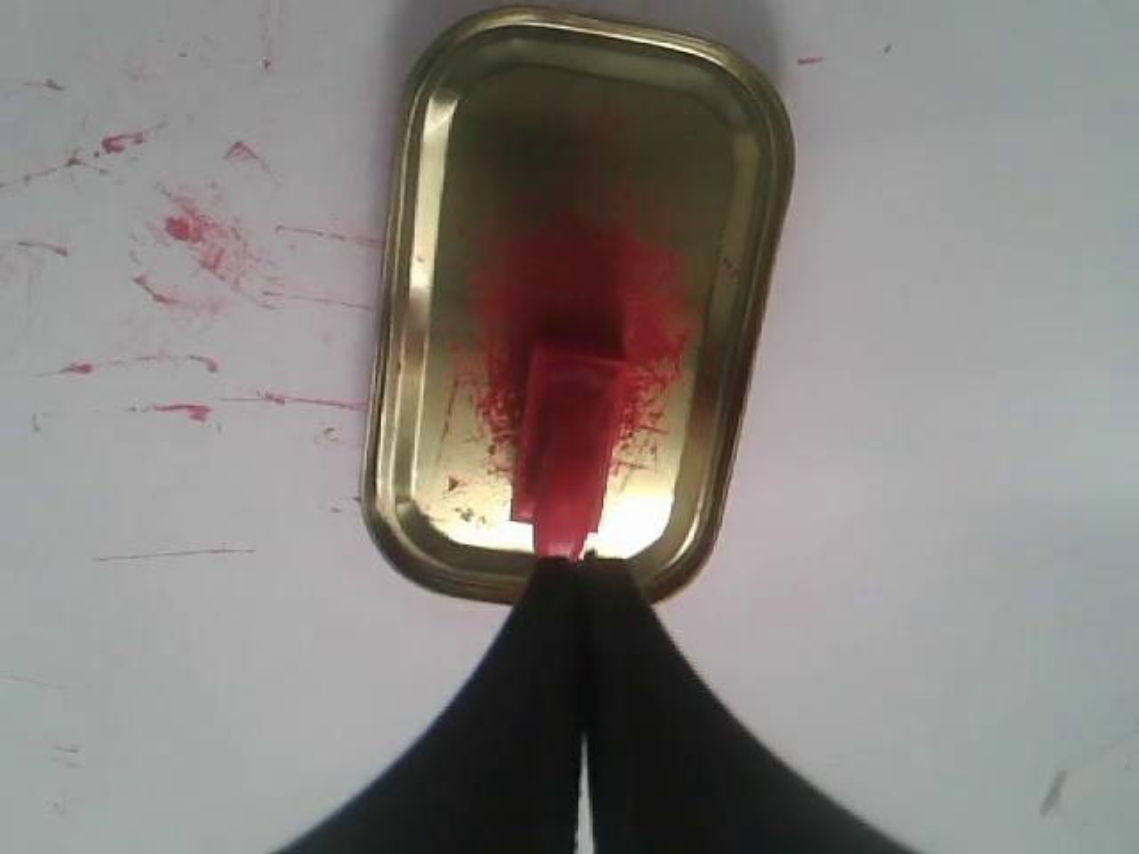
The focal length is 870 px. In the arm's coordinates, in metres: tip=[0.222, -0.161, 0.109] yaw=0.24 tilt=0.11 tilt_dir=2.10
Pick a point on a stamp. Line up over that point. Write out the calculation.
Stamp: pixel (570, 445)
Spot straight below the gripper: (584, 450)
Gap right in the picture ≈ -0.004 m
Gap up in the picture ≈ 0.000 m
Picture right, in the arm's axes = (cos(yaw), sin(yaw)) = (cos(0.24), sin(0.24)) = (0.971, 0.238)
Picture up, in the arm's axes = (-sin(yaw), cos(yaw)) = (-0.238, 0.971)
Move = gap right * picture right + gap up * picture up = -0.004 * (0.971, 0.238) + 0.000 * (-0.238, 0.971) = (-0.004, -0.001) m
Goal = tip + move = (0.222, -0.161) + (-0.004, -0.001) = (0.218, -0.162) m
Length of the move = sqrt((-0.004)^2 + (-0.001)^2) = 0.004 m
Lined up before the move (within 0.02 m)? 0.004 < 0.02, so yes
